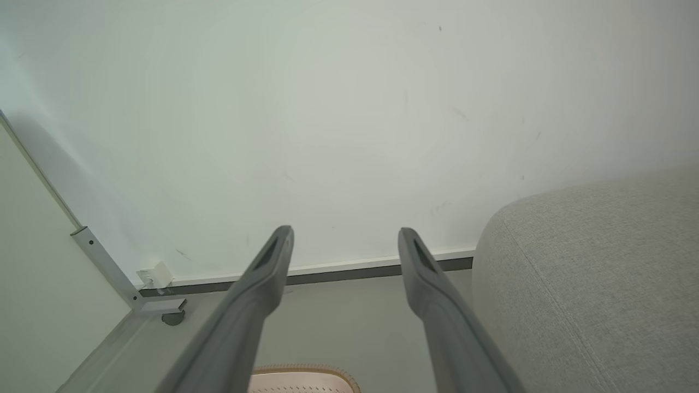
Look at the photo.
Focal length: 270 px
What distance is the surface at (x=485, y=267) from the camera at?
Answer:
0.402 m
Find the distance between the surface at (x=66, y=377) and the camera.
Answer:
0.643 m
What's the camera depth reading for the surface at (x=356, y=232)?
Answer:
0.751 m
